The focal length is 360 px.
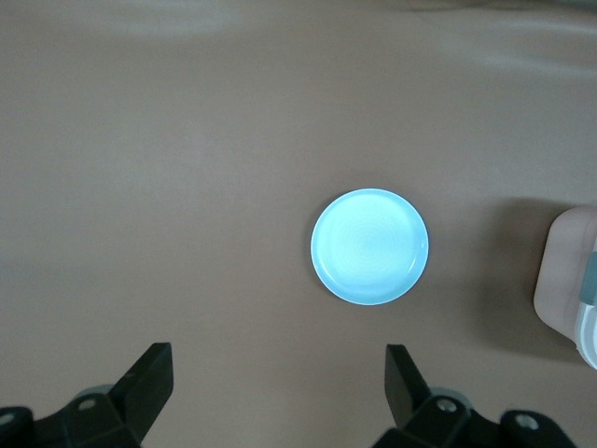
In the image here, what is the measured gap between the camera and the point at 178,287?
60.1cm

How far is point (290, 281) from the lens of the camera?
0.597m

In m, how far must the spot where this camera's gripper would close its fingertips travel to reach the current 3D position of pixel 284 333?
0.454

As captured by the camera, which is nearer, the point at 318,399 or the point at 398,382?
the point at 398,382

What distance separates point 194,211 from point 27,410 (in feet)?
1.648

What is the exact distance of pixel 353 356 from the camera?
0.604 meters

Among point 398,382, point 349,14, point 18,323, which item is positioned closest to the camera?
point 398,382

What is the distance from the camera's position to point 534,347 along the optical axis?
597mm

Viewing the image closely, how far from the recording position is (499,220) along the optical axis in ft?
1.917

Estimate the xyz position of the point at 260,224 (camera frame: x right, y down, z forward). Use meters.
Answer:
(-0.067, -0.006, 0.591)

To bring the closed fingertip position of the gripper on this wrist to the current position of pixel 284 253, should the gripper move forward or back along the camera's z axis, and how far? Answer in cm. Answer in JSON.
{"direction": "forward", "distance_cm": 43.0}

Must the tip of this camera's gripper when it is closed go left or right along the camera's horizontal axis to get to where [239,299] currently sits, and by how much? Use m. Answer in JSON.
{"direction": "left", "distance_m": 0.093}

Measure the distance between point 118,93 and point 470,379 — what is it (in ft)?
2.455

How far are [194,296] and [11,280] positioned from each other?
311 mm

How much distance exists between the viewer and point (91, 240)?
597mm

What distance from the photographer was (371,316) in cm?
59.9

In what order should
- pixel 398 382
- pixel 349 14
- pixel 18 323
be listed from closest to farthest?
pixel 398 382 < pixel 349 14 < pixel 18 323

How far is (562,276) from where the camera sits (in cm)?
51.4

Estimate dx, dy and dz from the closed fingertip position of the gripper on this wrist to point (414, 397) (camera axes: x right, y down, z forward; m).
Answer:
(0.046, -0.008, -0.050)

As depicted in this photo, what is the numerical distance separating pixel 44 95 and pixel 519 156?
774 millimetres

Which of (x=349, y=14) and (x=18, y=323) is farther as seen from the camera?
(x=18, y=323)

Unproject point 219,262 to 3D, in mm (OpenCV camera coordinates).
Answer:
(-135, 57, 597)

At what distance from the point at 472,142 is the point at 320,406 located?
503 millimetres

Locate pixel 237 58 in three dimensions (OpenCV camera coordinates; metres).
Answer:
(-0.102, -0.270, 0.573)

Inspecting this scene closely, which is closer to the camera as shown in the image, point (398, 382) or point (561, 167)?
point (398, 382)

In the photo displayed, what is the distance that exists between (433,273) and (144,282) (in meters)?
0.479

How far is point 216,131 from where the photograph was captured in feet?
1.909
